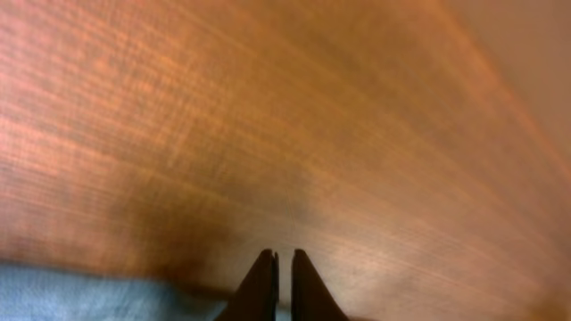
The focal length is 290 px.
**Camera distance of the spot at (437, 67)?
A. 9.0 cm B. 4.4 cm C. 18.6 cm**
C

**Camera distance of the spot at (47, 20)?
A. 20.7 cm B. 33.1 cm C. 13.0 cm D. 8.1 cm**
D

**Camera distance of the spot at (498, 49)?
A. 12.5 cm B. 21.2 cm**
B

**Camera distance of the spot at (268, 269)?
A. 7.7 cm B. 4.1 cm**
A

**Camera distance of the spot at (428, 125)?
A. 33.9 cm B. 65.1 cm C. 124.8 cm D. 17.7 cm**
D

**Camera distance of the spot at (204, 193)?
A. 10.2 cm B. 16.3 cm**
A

